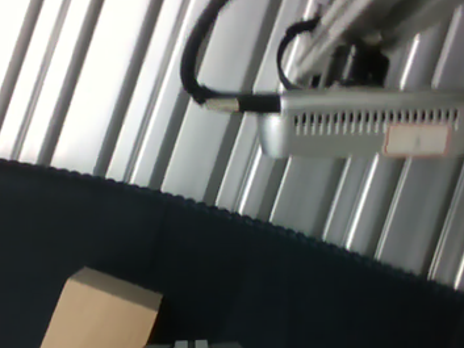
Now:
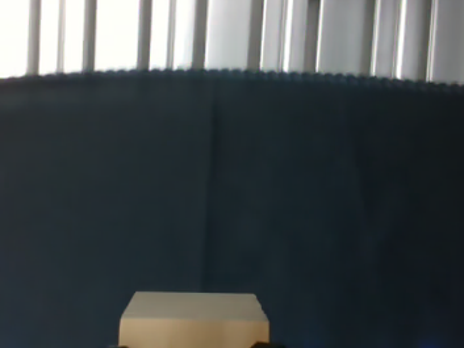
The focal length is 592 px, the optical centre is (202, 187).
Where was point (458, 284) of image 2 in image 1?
out of view
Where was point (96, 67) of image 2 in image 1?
[51, 164]
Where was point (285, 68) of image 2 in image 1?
[240, 211]
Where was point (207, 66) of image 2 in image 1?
[162, 189]
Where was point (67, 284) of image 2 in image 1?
out of view
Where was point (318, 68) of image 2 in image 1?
[272, 219]
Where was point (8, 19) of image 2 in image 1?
out of view
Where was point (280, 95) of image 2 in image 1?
[228, 235]
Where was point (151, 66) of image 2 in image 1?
[107, 176]
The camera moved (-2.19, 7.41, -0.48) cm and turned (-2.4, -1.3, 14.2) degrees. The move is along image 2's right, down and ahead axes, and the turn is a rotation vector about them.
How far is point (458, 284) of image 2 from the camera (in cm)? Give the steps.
In image 1: out of view, so can't triangulate
Depth by eye ~ 42.3 cm
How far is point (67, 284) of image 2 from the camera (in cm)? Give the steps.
In image 1: out of view, so can't triangulate
Depth by eye ~ 43.1 cm
